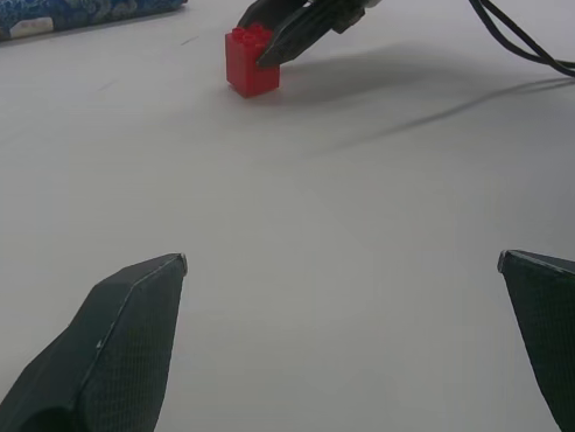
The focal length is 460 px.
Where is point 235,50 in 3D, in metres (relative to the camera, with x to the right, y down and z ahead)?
(-0.038, -0.118, 0.335)

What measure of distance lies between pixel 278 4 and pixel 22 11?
25.5cm

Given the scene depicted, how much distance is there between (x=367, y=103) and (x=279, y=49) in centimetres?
7.3

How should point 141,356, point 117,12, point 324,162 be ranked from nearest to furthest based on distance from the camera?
point 141,356
point 324,162
point 117,12

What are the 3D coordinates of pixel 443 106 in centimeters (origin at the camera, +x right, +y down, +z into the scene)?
(11.1, -7.8, 33.0)

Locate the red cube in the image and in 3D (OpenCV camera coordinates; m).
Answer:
(252, 60), at (-0.025, -0.111, 0.332)

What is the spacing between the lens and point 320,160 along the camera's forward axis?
28.5cm

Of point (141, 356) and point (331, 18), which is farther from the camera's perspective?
point (331, 18)

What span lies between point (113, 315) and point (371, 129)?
26.6 cm

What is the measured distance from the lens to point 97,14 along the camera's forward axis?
1.501ft

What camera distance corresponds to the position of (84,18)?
0.46 metres

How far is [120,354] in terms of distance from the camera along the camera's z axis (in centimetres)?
6.6

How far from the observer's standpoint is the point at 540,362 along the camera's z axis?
0.276 ft

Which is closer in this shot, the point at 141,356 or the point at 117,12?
the point at 141,356

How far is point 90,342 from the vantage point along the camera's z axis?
0.06 m

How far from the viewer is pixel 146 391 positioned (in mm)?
74

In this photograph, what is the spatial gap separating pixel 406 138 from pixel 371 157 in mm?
33

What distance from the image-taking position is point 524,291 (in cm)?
9.1
